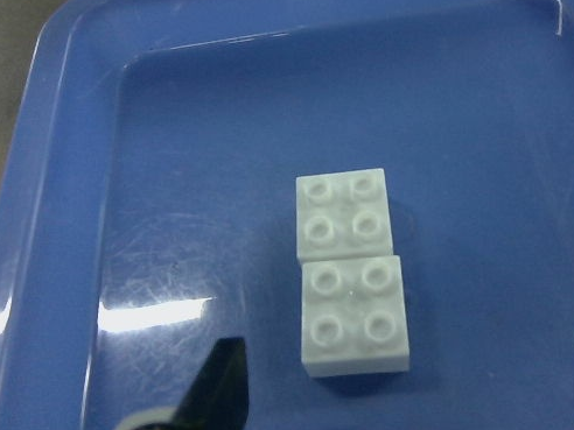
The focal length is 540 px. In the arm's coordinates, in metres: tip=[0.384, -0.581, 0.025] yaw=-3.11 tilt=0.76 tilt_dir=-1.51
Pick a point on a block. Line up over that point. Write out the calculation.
Block: pixel (355, 326)
Spot straight below the gripper: (408, 350)
Offset right in the picture ≈ -0.016 m
Offset up in the picture ≈ 0.007 m
Picture right, in the arm's axes = (cos(yaw), sin(yaw)) = (cos(-3.11), sin(-3.11)) = (-1.000, -0.032)
Picture up, in the arm's axes = (-sin(yaw), cos(yaw)) = (0.032, -1.000)
Move = offset right · picture right + offset up · picture up = -0.016 · (-1.000, -0.032) + 0.007 · (0.032, -1.000) = (0.016, -0.006) m
Goal = tip + move = (0.384, -0.581) + (0.016, -0.006) = (0.400, -0.587) m
Length of the move = √(0.016² + (-0.006)²) = 0.017 m
Lined up before the move (within 0.02 m)? 0.017 < 0.02, so yes
